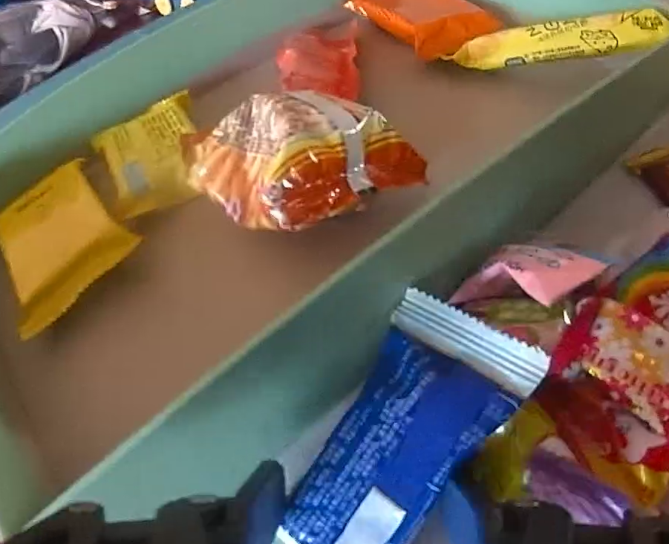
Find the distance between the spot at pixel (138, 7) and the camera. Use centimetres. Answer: Close to 63.2 centimetres.
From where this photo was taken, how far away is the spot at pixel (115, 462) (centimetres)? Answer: Looks like 12.8 centimetres.
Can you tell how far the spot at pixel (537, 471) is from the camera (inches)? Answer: The depth is 5.5 inches.
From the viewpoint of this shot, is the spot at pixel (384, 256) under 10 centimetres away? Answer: no
